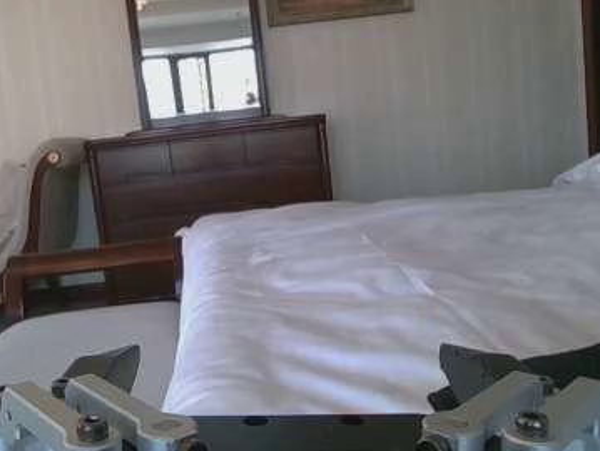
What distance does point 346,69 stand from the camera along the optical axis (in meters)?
3.639

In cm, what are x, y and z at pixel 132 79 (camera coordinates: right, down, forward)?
(-90.6, -79.3, 350.5)

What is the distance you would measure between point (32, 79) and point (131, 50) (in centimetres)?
56.2

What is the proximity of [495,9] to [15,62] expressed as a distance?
2.644 metres

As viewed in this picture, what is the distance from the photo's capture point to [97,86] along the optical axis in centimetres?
349.1

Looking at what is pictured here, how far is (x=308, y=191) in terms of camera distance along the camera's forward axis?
3223mm

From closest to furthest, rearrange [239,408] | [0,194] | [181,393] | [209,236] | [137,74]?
[239,408] < [181,393] < [209,236] < [0,194] < [137,74]

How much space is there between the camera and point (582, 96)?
3819 mm

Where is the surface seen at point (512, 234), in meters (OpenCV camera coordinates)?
(0.349, 0.015, 1.113)

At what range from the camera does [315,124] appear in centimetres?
318.4

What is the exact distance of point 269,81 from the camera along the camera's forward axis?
3.596m

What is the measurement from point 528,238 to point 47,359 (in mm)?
905

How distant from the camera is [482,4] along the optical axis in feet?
12.084

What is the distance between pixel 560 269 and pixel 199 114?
288.3 cm

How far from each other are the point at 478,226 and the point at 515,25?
290.1 centimetres

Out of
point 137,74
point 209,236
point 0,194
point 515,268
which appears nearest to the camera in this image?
point 515,268

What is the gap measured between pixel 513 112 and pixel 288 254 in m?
2.991

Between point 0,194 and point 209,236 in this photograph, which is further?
point 0,194

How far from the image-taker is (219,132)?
313.3 centimetres

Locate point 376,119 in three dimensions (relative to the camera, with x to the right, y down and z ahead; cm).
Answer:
(42.5, -59.1, 369.6)

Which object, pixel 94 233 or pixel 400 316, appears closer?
pixel 400 316

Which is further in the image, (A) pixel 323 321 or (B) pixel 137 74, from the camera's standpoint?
(B) pixel 137 74

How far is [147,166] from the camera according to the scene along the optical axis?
10.196 feet
